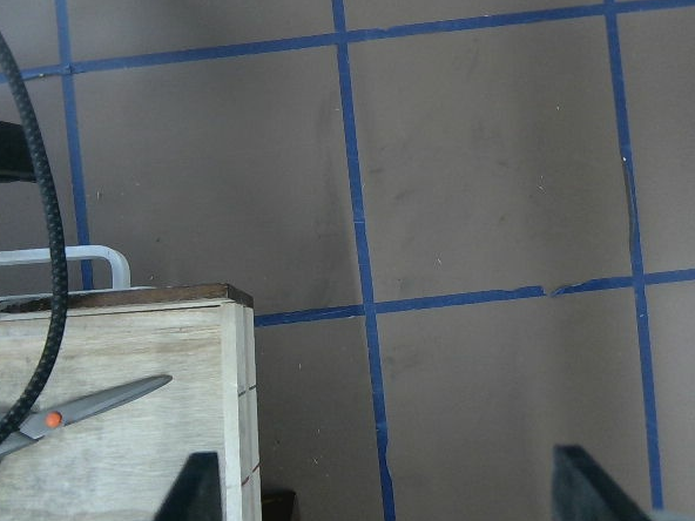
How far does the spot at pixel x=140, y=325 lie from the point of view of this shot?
35.6 cm
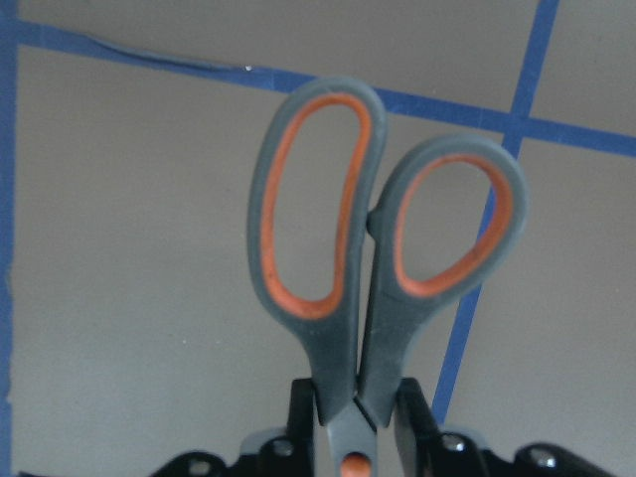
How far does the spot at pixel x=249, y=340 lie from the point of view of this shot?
25.2 cm
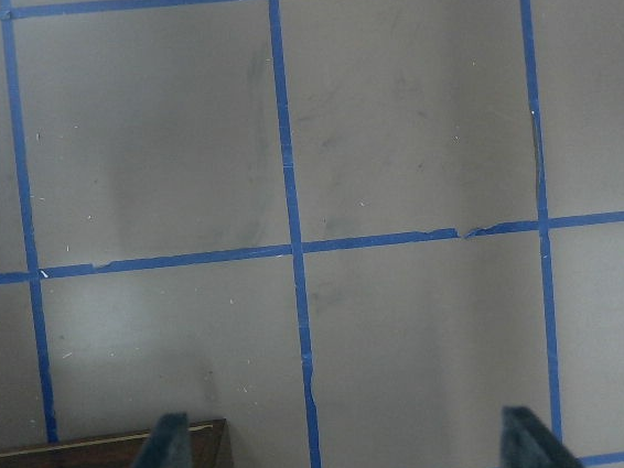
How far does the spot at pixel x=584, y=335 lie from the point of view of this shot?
50.0 cm
